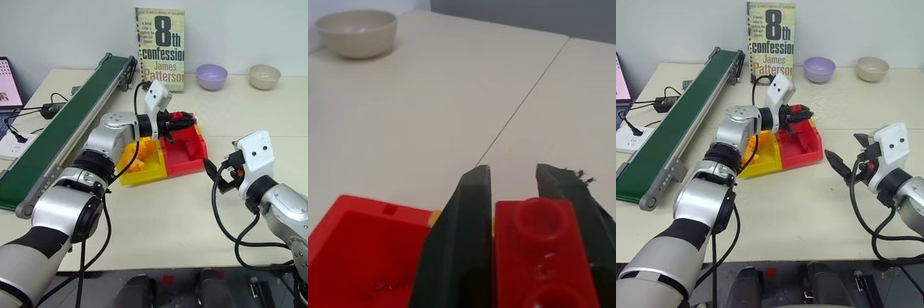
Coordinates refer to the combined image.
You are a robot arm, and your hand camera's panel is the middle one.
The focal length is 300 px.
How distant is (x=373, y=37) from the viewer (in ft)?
1.64

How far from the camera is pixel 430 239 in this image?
2.70 inches

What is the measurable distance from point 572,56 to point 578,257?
0.55 meters

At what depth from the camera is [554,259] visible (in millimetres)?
57

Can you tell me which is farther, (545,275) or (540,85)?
(540,85)

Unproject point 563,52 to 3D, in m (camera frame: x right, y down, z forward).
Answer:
(0.193, -0.194, 0.548)

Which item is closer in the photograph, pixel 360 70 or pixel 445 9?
pixel 360 70

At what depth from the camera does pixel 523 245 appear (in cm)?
6.0

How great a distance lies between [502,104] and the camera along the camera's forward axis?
1.343 ft

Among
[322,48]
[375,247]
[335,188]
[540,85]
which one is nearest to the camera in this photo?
[375,247]

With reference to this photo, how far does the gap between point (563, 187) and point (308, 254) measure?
5.66 inches

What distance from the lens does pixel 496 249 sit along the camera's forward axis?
6.2cm

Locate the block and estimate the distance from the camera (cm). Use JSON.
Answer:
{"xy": [549, 270], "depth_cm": 5.6}

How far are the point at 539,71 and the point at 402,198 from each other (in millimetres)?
323

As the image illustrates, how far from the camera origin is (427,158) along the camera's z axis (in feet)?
1.07

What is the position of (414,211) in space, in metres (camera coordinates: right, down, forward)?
(-0.026, 0.033, 0.174)

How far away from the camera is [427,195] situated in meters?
0.28
